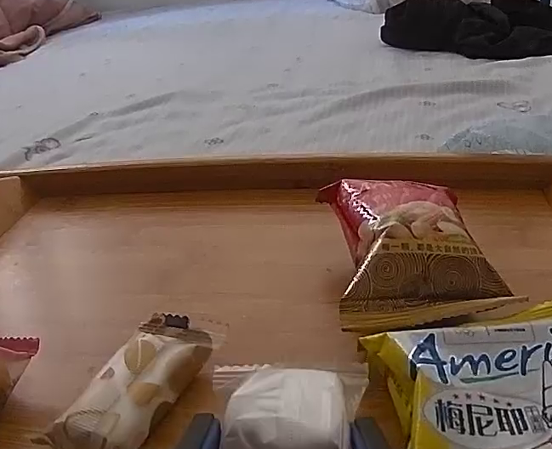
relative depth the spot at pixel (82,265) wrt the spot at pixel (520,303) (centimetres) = 6.8
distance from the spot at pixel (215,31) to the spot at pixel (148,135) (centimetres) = 58.9
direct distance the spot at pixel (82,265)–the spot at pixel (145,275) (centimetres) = 3.8
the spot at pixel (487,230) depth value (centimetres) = 28.1
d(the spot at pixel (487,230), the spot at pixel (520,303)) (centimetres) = 6.2
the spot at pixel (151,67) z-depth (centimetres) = 79.6
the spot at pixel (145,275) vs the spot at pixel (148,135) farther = spot at pixel (148,135)
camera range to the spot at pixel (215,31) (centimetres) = 102.6
